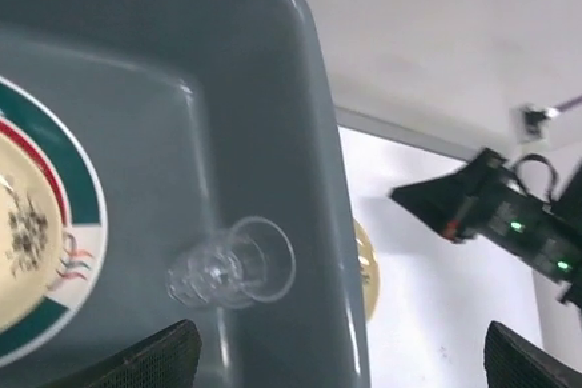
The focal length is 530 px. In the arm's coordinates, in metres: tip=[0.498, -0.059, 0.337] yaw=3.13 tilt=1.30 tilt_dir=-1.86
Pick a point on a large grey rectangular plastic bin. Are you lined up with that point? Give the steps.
Large grey rectangular plastic bin: at (197, 38)
Where the gripper would land if it went straight down: (34, 387)
Offset right in the image ≈ 0.057 m
Offset up in the image ≈ 0.288 m
Image right, in the arm's axes = (cos(yaw), sin(yaw)) = (cos(3.13), sin(3.13)) = (-1.000, 0.012)
Image up, in the arm's axes = (-sin(yaw), cos(yaw)) = (-0.012, -1.000)
Move = offset right × image right + offset up × image up = 0.057 × (-1.000, 0.012) + 0.288 × (-0.012, -1.000) = (-0.060, -0.287) m
Goal = tip + move = (0.498, -0.059) + (-0.060, -0.287) = (0.438, -0.346) m
Distance to move = √((-0.060)² + (-0.287)²) = 0.293 m
Lined up (within 0.02 m)? 0.293 ≥ 0.02, so no
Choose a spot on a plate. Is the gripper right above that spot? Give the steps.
Plate: at (20, 224)
Where the gripper would land if it went straight down: (34, 387)
Offset right in the image ≈ -0.035 m
Offset up in the image ≈ 0.100 m
Image right, in the arm's axes = (cos(yaw), sin(yaw)) = (cos(3.13), sin(3.13)) = (-1.000, 0.012)
Image up, in the arm's axes = (-sin(yaw), cos(yaw)) = (-0.012, -1.000)
Move = offset right × image right + offset up × image up = -0.035 × (-1.000, 0.012) + 0.100 × (-0.012, -1.000) = (0.034, -0.100) m
Goal = tip + move = (0.498, -0.059) + (0.034, -0.100) = (0.532, -0.159) m
Distance to move = √(0.034² + (-0.100)²) = 0.106 m
Lined up (within 0.02 m)? 0.106 ≥ 0.02, so no
